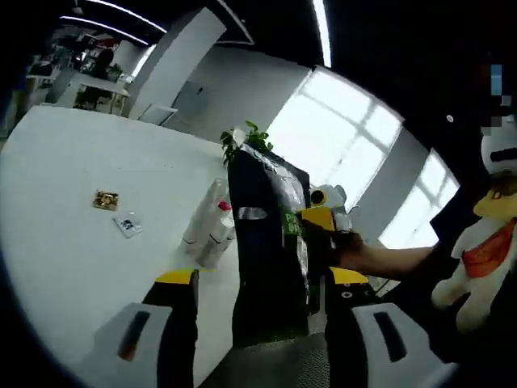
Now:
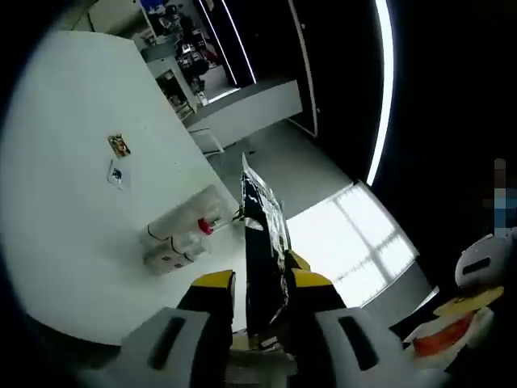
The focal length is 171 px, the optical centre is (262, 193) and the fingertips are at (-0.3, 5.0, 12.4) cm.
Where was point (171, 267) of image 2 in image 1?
[220, 254]
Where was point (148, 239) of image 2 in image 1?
[192, 247]
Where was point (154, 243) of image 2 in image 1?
[199, 247]
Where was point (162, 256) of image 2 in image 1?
[211, 252]
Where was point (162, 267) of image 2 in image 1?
[215, 259]
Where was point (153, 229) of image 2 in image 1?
[190, 237]
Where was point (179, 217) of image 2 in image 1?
[204, 214]
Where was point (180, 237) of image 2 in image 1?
[218, 230]
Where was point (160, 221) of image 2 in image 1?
[191, 228]
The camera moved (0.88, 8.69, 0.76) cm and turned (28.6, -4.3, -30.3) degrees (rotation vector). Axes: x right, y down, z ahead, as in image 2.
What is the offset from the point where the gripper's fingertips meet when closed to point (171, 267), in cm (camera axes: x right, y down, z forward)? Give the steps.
Same point in image 1: (220, 254)
Lens distortion: too large to triangulate
Depth ≈ 26.0 cm
Right of the camera ≈ -16.6 cm
Down from the camera ≈ 13.5 cm
From the fingertips = (right, down, depth) − fingertips = (-16.6, 13.5, 26.0) − (-0.3, 5.0, 12.4) = (-16.3, 8.5, 13.6) cm
Is that point where the fingertips would close? no
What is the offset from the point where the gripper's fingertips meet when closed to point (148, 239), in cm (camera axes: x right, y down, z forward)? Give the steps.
Same point in image 1: (192, 247)
Lens distortion: too large to triangulate
Depth ≈ 26.1 cm
Right of the camera ≈ -21.4 cm
Down from the camera ≈ 8.7 cm
From the fingertips = (right, down, depth) − fingertips = (-21.4, 8.7, 26.1) − (-0.3, 5.0, 12.4) = (-21.1, 3.7, 13.7) cm
Is that point where the fingertips would close? no
